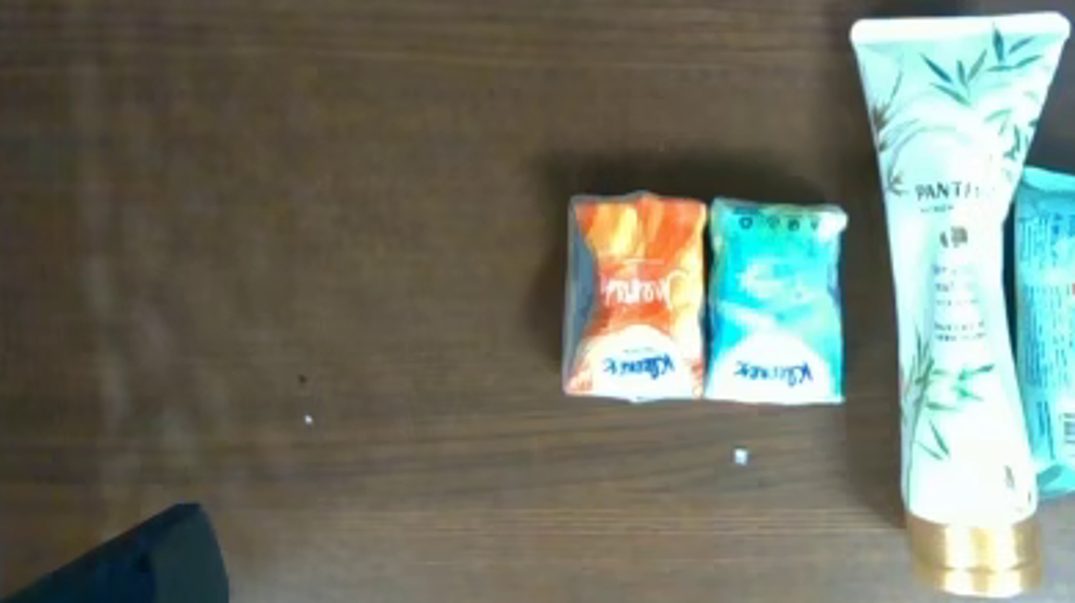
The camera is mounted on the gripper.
**Question:** If a person has spotted the teal packet near (775,240), is looking leftward in the picture the right advice for finding the tube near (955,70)?
**Answer:** no

**Question:** Picture this frame reflected across its horizontal center line. On which side of the teal packet near (775,240), right or left, does the tube land?
**Answer:** right

